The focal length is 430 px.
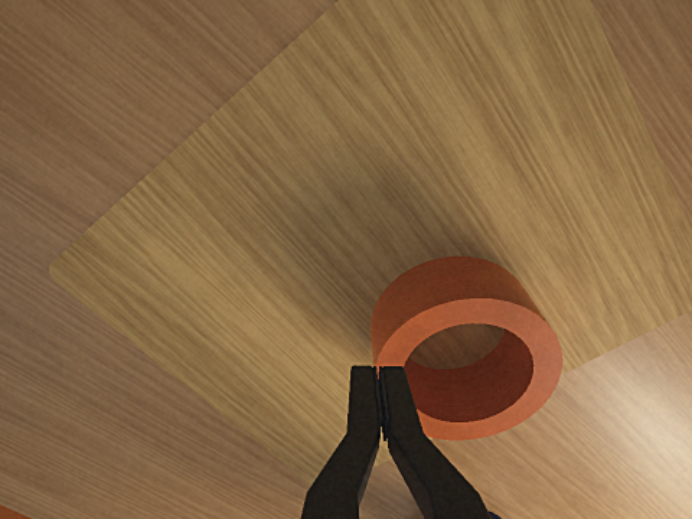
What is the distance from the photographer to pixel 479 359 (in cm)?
30.9

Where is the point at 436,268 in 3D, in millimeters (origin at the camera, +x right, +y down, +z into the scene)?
(54, 6, 261)

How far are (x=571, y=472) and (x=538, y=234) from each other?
0.231 metres

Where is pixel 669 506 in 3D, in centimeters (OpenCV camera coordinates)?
(28.7, 21.9, 38.6)

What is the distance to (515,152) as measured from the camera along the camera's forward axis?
0.787 feet

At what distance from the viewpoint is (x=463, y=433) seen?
0.275m

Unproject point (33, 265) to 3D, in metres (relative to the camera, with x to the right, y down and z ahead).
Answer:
(-0.199, 0.004, 0.276)

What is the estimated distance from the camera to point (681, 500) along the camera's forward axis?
1.255ft

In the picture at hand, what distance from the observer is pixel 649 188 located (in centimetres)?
24.9

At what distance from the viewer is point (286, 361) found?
0.310m

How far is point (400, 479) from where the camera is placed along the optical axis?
14.62 inches

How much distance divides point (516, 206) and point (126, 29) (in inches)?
8.98

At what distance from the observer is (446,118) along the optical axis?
232 millimetres

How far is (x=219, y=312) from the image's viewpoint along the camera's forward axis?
0.291 meters
